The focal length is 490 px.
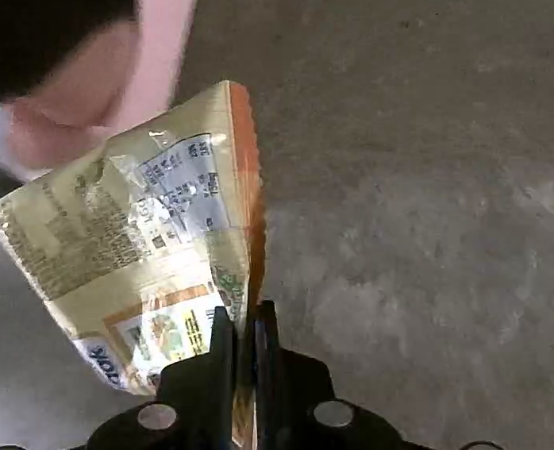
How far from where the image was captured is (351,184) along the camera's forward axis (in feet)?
0.731

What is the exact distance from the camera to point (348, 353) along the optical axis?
0.718 feet

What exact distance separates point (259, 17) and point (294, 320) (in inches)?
5.94

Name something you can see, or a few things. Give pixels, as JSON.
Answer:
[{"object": "snack wrapper", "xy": [141, 225]}]

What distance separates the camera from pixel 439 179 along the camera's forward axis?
216mm

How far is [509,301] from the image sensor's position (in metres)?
0.208

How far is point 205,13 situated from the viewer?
0.784 feet

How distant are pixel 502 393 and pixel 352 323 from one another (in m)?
0.083

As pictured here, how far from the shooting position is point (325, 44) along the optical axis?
0.228 metres

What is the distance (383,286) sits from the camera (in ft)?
0.715

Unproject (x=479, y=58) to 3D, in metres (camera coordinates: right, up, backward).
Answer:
(0.101, 0.080, -0.216)

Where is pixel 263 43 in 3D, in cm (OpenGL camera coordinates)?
(-0.6, 9.1, -23.3)

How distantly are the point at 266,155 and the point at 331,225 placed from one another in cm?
4.5

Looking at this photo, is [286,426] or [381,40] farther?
[381,40]

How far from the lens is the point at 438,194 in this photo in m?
0.216

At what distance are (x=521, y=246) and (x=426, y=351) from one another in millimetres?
65

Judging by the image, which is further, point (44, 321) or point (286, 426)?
point (44, 321)
